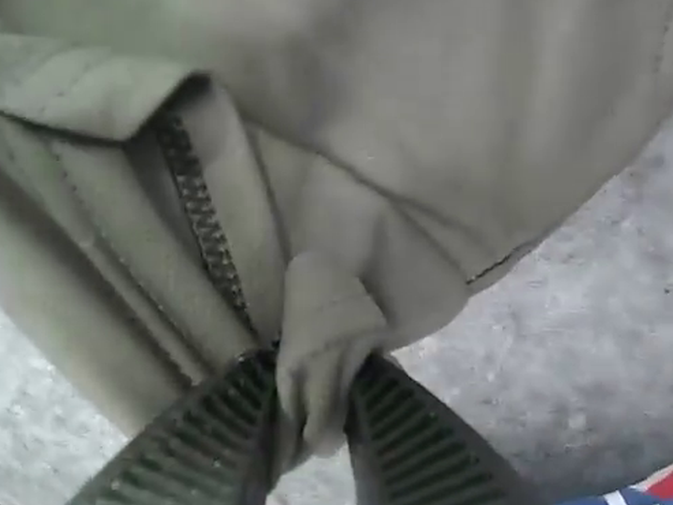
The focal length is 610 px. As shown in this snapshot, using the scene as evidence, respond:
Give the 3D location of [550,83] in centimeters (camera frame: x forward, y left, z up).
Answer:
(14.0, -5.0, 3.9)

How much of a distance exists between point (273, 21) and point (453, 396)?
128 millimetres

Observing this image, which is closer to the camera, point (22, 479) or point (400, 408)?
point (400, 408)

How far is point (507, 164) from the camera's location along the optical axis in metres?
0.15

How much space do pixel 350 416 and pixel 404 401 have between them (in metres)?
0.01

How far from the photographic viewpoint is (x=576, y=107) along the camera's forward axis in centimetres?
14.2

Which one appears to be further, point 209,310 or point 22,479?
point 22,479

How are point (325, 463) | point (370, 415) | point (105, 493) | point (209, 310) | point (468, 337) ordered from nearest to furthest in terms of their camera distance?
point (105, 493) < point (370, 415) < point (209, 310) < point (468, 337) < point (325, 463)

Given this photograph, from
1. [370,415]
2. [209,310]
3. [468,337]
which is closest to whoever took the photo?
[370,415]

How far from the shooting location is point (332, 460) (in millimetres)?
221

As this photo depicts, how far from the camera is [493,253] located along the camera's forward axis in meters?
0.16

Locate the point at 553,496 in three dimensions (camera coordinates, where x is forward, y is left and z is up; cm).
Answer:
(21.7, -7.7, -8.7)

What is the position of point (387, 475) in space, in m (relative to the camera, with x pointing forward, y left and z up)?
(0.092, -0.008, -0.034)

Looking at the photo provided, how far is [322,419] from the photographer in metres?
0.12

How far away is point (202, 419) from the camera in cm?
10.2

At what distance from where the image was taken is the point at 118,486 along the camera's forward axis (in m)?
0.09

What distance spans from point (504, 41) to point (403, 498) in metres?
0.10

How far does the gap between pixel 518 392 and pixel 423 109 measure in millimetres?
101

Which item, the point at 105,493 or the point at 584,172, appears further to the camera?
the point at 584,172

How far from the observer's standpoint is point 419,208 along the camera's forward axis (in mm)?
155

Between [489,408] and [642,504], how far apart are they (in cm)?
5.1

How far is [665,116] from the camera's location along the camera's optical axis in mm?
148

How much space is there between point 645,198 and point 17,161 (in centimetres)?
15.2
